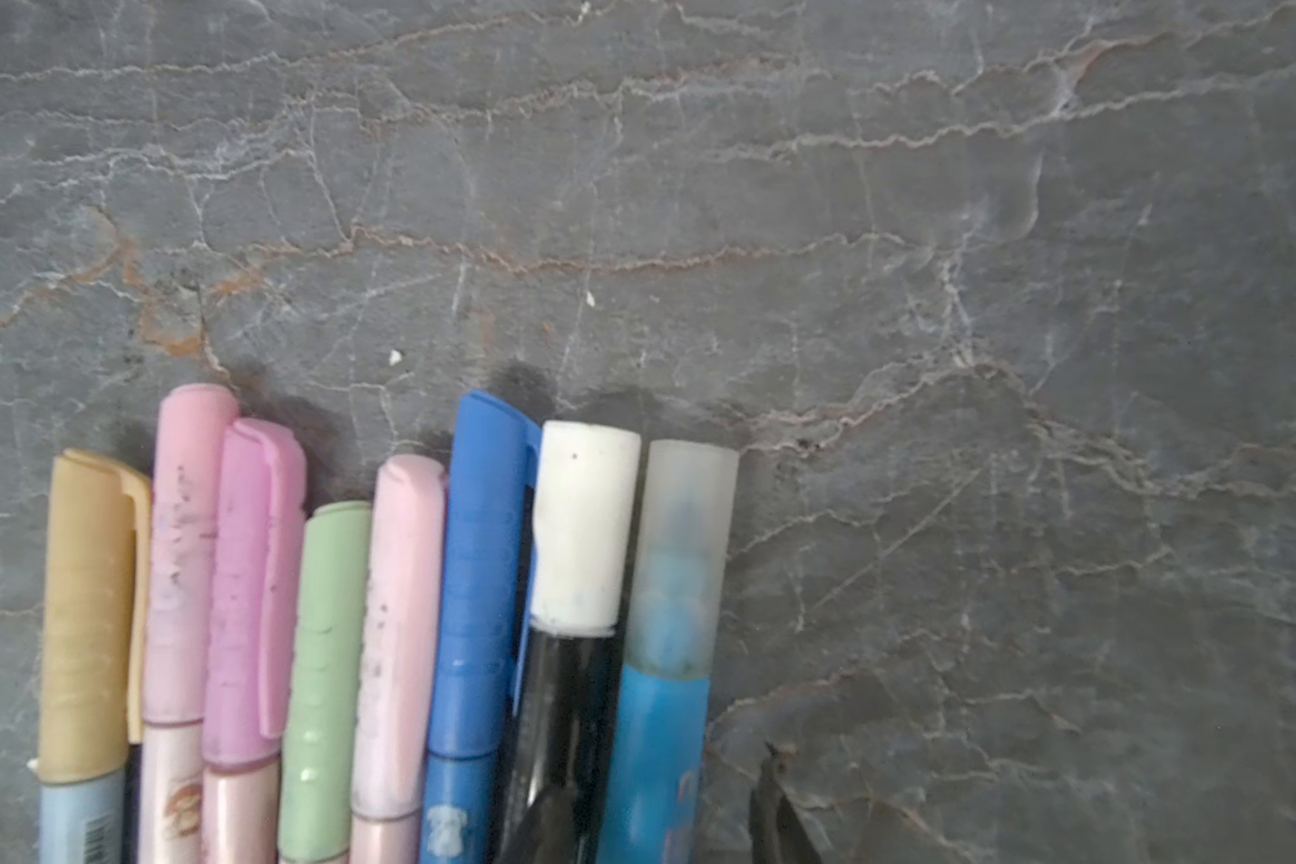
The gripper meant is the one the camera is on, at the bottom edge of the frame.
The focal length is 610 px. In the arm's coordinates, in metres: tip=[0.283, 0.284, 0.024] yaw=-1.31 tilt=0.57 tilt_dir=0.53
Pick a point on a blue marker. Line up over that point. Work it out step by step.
Blue marker: at (648, 856)
Spot straight below the gripper: (653, 823)
Offset right in the image ≈ 0.000 m
Offset up in the image ≈ -0.005 m
Image right, in the arm's axes = (cos(yaw), sin(yaw)) = (cos(-1.31), sin(-1.31)) = (0.258, -0.966)
Image up, in the arm's axes = (-sin(yaw), cos(yaw)) = (0.966, 0.258)
Move = offset right * image right + offset up * image up = 0.000 * (0.258, -0.966) + (-0.005) * (0.966, 0.258) = (-0.005, -0.001) m
New position = tip + move = (0.283, 0.284) + (-0.005, -0.001) = (0.278, 0.283) m
Length of the move = sqrt((-0.005)^2 + (-0.001)^2) = 0.005 m
Lined up before the move (within 0.02 m)? 0.005 < 0.02, so yes
